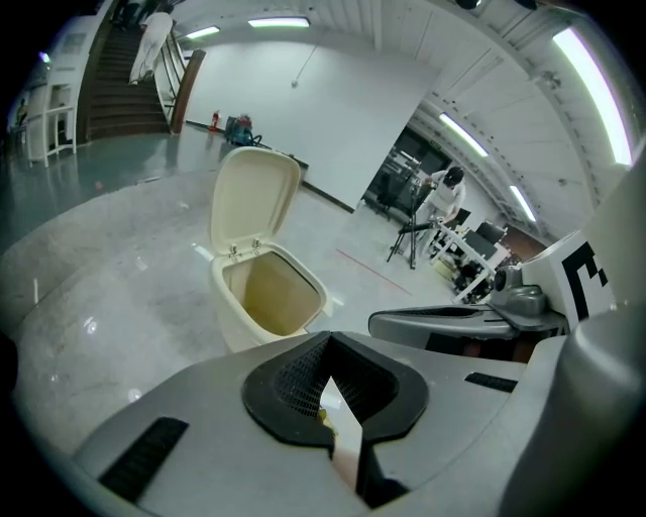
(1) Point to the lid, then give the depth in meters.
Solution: x=252, y=197, 0.27 m
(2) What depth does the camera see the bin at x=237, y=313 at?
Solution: About 0.23 m
